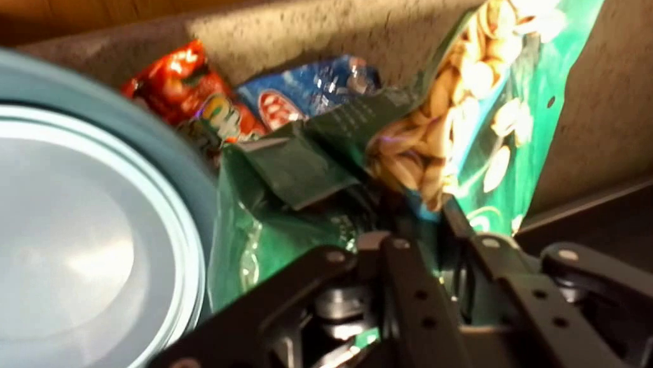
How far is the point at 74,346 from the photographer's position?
0.326m

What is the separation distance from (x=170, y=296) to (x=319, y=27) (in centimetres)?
22.4

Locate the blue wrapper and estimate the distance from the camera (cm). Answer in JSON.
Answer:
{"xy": [313, 94], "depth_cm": 35.5}

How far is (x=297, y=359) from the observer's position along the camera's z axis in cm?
11.2

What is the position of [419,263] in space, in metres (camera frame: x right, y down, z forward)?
(0.023, 0.019, 0.114)

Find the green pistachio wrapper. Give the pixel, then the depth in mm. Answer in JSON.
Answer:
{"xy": [437, 137], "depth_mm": 145}

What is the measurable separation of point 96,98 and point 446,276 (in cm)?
18.2

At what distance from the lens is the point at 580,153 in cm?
48.0

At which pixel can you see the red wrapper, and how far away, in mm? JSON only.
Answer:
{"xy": [182, 94], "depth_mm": 311}

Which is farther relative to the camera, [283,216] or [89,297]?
[89,297]

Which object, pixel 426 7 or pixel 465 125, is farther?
pixel 426 7

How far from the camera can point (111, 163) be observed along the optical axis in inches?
11.34

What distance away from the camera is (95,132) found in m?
0.276

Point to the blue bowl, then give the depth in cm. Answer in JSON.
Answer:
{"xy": [35, 251], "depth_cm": 30.8}

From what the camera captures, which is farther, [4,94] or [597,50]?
[597,50]

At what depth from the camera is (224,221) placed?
16.6 cm

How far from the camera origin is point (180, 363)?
8.6 cm

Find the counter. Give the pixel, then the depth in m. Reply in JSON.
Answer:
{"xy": [614, 92], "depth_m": 0.471}

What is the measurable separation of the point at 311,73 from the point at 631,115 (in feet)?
1.179

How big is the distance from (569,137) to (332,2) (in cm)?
28.4

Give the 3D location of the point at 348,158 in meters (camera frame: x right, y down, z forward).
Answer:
(0.008, -0.009, 0.164)

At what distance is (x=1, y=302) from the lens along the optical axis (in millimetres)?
312
